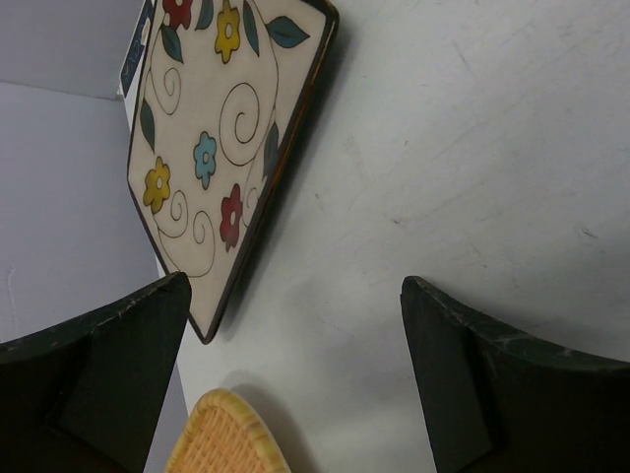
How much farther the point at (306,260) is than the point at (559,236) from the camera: 9 centimeters.
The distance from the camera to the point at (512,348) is 8 centimeters.
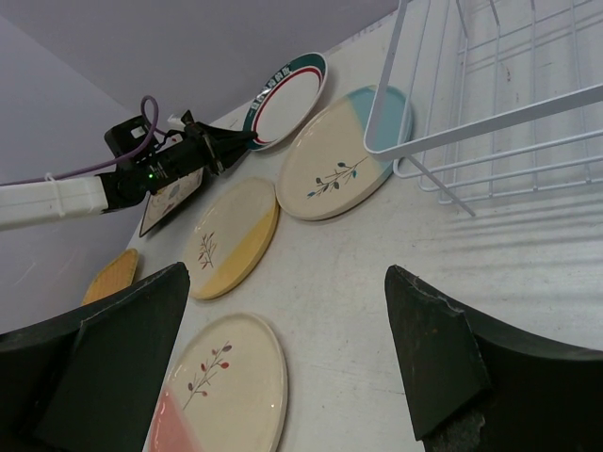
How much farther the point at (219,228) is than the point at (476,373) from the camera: 52 centimeters.
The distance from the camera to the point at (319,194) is 46 centimeters.
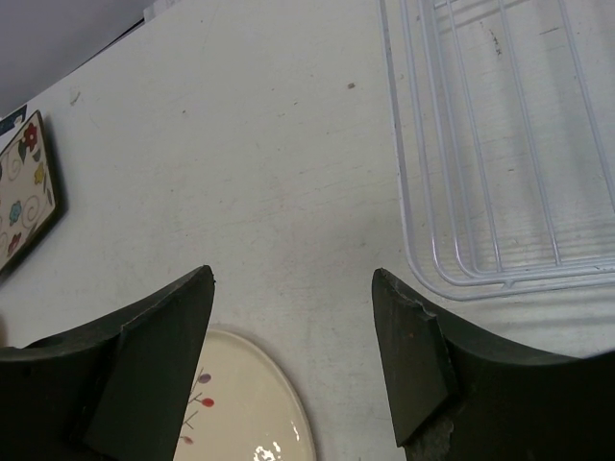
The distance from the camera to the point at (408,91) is 29 centimeters.
